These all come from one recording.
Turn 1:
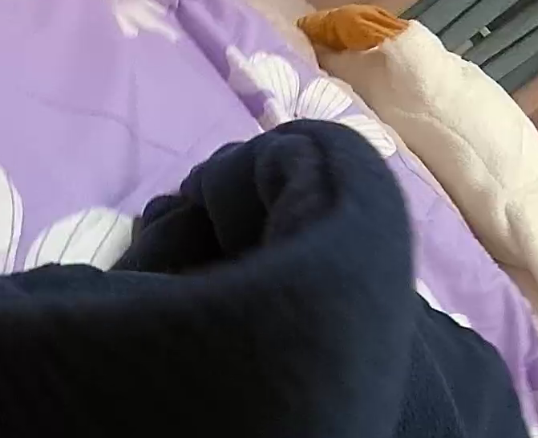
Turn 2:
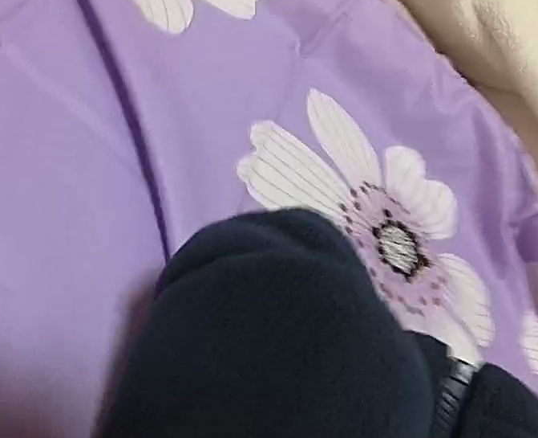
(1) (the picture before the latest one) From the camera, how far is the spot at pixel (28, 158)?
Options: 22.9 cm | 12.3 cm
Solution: 22.9 cm
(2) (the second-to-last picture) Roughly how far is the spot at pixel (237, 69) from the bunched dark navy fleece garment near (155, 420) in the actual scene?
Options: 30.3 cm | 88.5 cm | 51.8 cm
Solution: 51.8 cm
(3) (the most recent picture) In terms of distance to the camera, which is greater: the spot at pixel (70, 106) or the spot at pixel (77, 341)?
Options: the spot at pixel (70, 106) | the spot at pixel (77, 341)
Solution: the spot at pixel (70, 106)
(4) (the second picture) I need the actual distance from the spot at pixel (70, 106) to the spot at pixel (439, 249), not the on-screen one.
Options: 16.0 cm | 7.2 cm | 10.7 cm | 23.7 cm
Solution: 23.7 cm
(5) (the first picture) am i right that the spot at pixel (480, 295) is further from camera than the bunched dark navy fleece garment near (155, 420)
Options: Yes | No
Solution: Yes
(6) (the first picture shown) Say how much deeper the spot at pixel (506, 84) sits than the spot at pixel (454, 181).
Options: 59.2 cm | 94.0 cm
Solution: 59.2 cm
